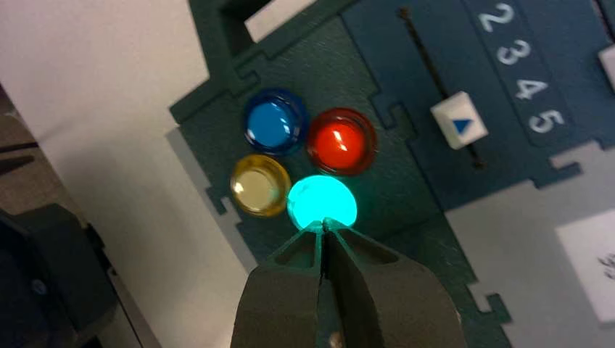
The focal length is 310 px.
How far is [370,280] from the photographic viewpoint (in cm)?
7.9

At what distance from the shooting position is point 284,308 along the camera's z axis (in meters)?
0.070

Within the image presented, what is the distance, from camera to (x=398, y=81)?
5.15 inches

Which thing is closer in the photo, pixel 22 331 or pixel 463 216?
pixel 463 216

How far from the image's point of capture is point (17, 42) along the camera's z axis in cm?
28.9

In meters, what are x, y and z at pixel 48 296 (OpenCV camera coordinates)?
(-0.151, 0.073, 0.180)

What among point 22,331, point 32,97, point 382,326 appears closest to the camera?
point 382,326

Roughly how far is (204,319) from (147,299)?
6.9 cm

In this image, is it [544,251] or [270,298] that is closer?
[270,298]

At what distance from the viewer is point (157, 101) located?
0.868 ft

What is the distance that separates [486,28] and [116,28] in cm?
27.6

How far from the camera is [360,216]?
15.1 cm

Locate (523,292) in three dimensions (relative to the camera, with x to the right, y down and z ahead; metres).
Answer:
(0.099, 0.055, 0.140)

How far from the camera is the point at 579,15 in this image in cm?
11.0

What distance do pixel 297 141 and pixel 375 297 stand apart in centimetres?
8.8

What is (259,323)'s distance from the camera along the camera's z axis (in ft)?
0.228

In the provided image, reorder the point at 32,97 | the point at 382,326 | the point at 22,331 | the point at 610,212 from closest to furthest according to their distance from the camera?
the point at 382,326, the point at 610,212, the point at 22,331, the point at 32,97

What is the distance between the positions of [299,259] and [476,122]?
8.4 cm

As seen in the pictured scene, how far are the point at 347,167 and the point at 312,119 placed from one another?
28 millimetres

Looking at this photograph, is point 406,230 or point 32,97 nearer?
point 406,230

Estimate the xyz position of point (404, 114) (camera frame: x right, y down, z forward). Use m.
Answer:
(0.043, -0.025, 0.134)

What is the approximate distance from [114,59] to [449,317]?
308 millimetres

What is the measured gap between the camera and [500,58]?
119 mm
